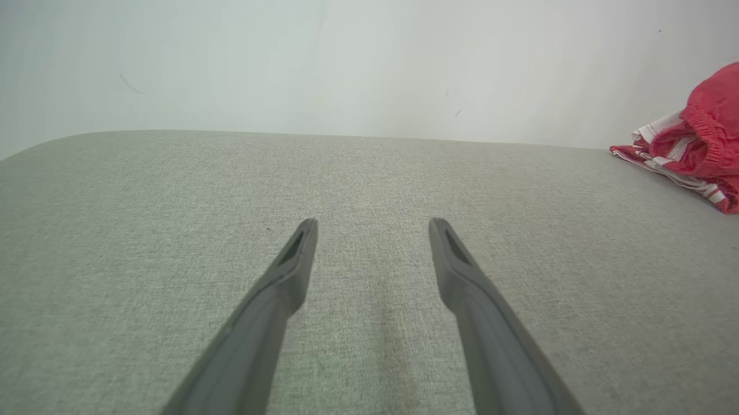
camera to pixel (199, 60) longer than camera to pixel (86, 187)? Yes
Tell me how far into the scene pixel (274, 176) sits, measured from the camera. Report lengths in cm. 23.5 cm
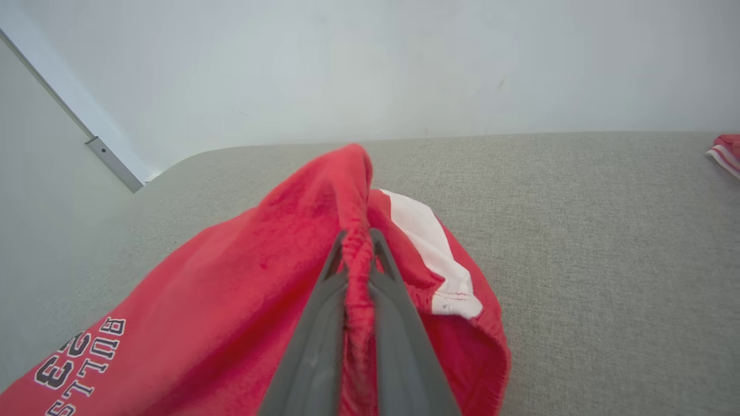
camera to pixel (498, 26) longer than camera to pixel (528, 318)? Yes
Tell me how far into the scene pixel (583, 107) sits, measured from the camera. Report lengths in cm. 36.8 cm
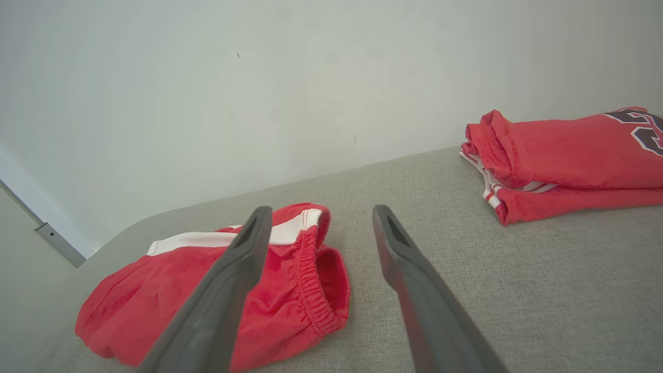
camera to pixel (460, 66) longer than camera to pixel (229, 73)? No
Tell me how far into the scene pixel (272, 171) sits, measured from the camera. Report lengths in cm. 61.7 cm
